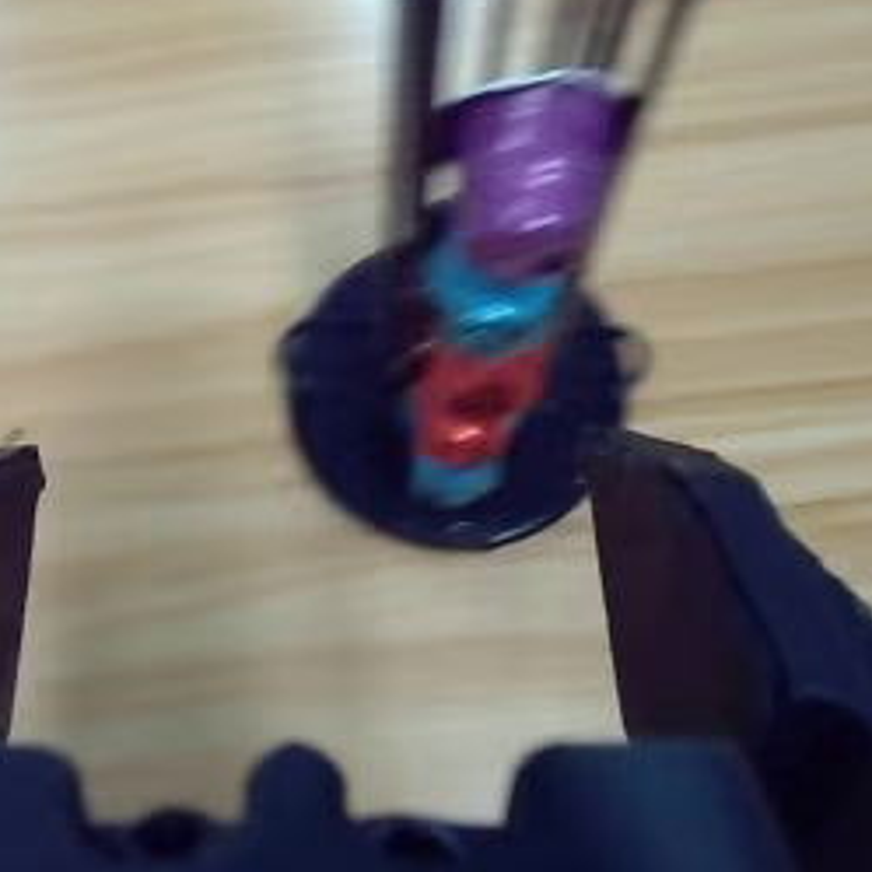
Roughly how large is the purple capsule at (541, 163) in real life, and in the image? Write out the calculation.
Physical size ≈ 3.3 cm
Opposite edges: (541, 78), (541, 274)
Apparent size = 274 - 78 = 196 px
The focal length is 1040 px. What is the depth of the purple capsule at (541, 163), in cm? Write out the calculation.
Depth = focal length * physical size / apparent size = 1040 * 3.3 / 196 = 17.5 cm
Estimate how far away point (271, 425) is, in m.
0.35
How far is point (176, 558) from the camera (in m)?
0.33
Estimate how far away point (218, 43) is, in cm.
39.3
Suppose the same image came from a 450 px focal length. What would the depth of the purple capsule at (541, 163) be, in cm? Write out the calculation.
Depth = focal length * physical size / apparent size = 450 * 3.3 / 196 = 7.6 cm
